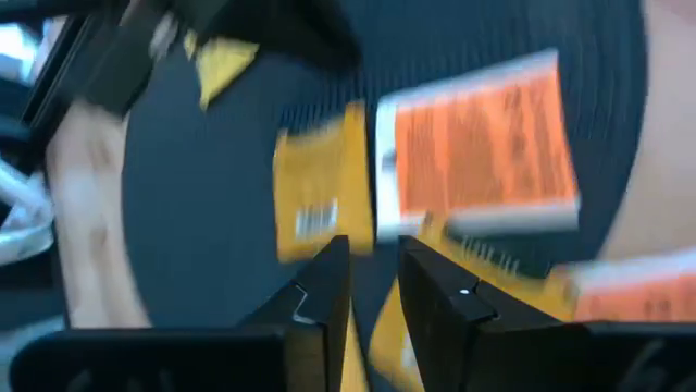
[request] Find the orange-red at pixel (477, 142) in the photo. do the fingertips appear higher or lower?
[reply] lower
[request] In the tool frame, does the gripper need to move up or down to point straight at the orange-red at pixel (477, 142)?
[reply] up
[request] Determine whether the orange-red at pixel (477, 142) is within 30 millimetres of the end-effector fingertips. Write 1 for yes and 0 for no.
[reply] 0
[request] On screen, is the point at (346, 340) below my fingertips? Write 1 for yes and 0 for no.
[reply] 1
